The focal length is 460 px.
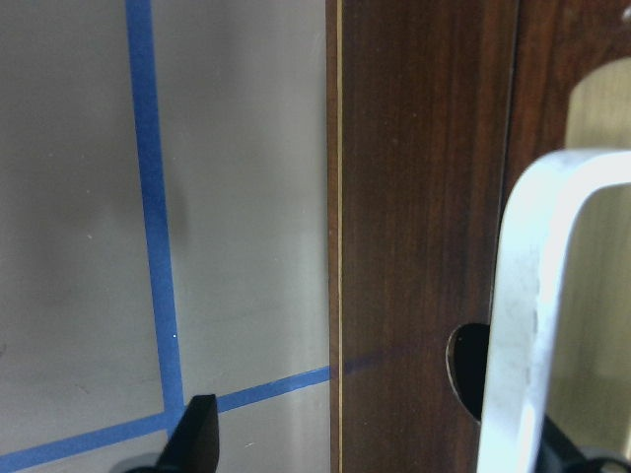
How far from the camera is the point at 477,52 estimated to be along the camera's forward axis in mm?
147

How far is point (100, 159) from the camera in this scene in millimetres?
197

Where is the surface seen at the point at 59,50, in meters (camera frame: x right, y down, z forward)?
(-0.103, -0.075, 0.181)

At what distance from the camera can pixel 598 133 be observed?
11.4 centimetres

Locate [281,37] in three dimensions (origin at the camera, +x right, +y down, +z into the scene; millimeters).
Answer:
(-18, -98, 222)

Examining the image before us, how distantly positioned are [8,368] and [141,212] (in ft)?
0.287

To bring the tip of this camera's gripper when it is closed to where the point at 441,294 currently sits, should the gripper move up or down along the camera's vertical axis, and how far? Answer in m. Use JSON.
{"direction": "up", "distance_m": 0.036}

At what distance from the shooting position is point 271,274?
0.815 feet

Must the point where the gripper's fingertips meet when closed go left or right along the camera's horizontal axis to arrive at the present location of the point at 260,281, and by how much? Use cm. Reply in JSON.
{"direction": "left", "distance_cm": 4.3}

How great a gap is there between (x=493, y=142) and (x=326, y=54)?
11.7 centimetres

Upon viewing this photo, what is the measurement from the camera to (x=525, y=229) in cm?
10.2

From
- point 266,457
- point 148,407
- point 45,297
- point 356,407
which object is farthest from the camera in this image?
point 266,457

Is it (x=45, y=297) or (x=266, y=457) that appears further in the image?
(x=266, y=457)

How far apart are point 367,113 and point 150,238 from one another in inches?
4.55

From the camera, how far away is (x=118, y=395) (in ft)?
0.732

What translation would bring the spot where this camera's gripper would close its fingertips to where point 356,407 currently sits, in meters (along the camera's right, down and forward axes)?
(0.009, 0.036, 0.093)

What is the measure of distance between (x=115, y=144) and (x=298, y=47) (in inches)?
3.91

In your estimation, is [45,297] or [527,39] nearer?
[527,39]

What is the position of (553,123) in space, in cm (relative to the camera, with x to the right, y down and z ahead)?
(6.5, -3.2, 12.6)

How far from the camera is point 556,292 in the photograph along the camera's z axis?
0.102 m

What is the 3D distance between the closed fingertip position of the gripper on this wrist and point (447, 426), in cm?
4.9

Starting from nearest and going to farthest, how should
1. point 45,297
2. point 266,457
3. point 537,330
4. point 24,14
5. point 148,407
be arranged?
point 537,330 → point 24,14 → point 45,297 → point 148,407 → point 266,457

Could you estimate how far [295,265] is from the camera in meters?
0.254

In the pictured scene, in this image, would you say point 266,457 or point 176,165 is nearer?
point 176,165

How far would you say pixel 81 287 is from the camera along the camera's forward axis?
0.204 m

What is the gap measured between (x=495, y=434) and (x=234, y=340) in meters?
0.158

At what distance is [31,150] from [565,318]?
0.662 ft
